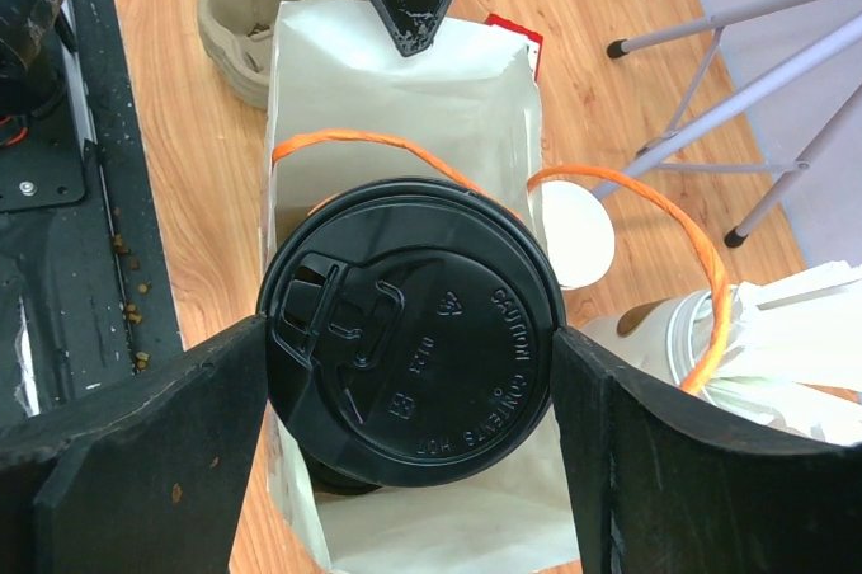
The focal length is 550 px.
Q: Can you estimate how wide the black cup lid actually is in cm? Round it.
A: about 8 cm
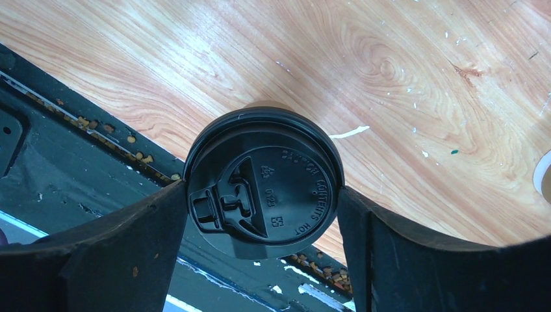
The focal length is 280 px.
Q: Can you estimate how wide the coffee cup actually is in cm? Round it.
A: about 8 cm
